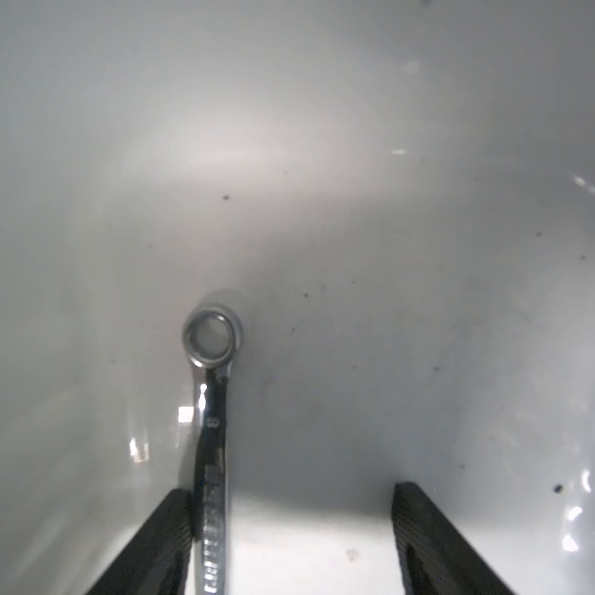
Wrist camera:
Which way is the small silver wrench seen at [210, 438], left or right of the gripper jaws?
left
